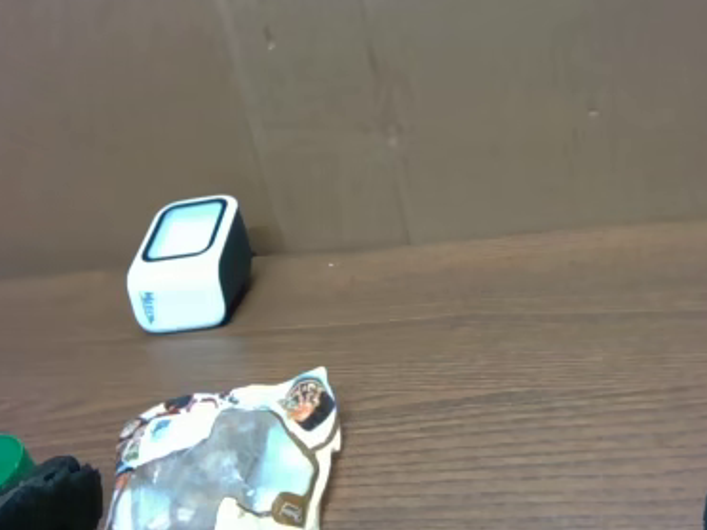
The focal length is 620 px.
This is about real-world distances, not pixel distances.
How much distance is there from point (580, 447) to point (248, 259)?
0.404 meters

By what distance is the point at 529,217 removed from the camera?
60.2 centimetres

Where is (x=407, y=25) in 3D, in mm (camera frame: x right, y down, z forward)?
(50, -217, 555)

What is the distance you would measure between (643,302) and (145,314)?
42.7cm

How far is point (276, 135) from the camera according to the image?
2.126 ft

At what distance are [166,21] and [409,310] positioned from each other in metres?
0.378

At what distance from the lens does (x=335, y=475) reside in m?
0.365

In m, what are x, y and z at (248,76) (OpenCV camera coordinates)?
(-0.103, -0.187, 0.627)

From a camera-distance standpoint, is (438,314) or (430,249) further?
(430,249)

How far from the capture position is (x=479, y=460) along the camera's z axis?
1.135 ft

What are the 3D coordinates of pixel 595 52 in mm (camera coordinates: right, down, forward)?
(210, -185, 515)

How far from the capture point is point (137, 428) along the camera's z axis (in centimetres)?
41.0

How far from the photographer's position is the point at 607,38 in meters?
0.507

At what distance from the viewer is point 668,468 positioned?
306mm

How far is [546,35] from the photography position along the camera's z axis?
0.521 meters

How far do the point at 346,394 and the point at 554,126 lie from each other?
0.313 meters

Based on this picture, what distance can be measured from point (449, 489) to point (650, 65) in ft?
1.301

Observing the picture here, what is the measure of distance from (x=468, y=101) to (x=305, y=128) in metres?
0.169

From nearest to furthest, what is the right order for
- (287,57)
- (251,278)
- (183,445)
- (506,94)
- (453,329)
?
(183,445)
(453,329)
(506,94)
(287,57)
(251,278)

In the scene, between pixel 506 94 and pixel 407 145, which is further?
pixel 407 145

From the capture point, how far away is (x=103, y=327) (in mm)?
633

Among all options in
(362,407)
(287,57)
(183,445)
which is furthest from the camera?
(287,57)

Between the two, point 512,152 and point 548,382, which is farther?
point 512,152
